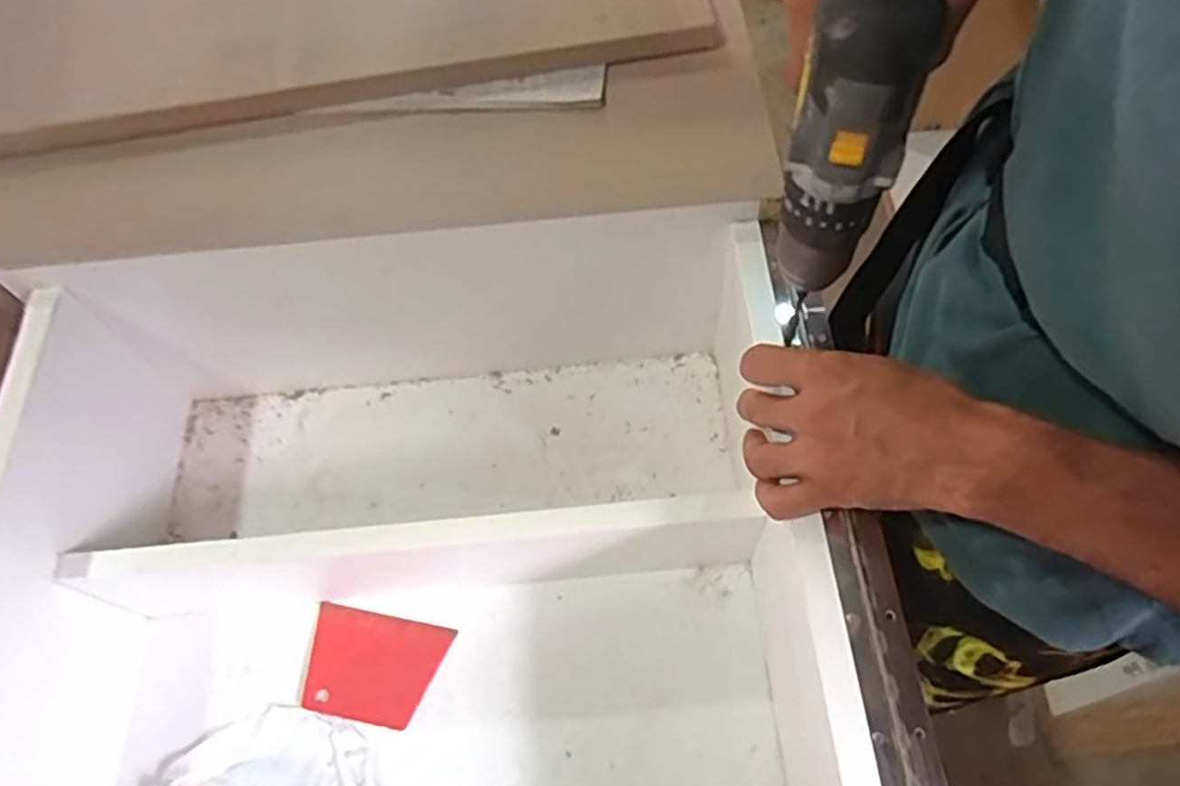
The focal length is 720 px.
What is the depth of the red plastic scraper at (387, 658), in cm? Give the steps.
Endpoints: (316, 618), (451, 647)
True span ≈ 10.7 cm
Span in pixels = √((451 − 316)² + (647 − 618)²) = 138 px
Depth = focal length × true span ÷ span in pixels = 720 × 10.7 ÷ 138 = 55.8 cm
